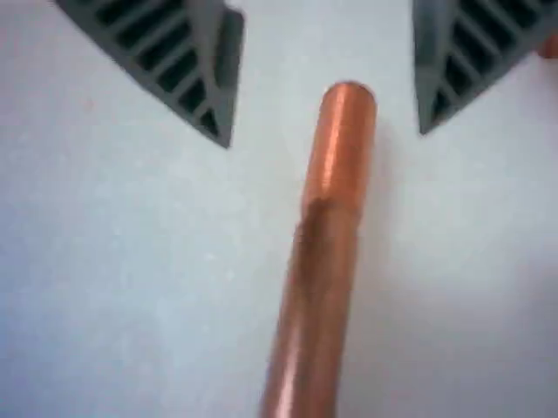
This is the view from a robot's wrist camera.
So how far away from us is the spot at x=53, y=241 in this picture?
18 centimetres.
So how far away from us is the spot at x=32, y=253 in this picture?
19 centimetres.
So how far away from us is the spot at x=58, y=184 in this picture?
17 centimetres.
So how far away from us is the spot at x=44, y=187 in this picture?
17 centimetres.
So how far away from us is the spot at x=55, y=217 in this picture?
17 centimetres.
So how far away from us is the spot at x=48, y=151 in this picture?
16 centimetres.
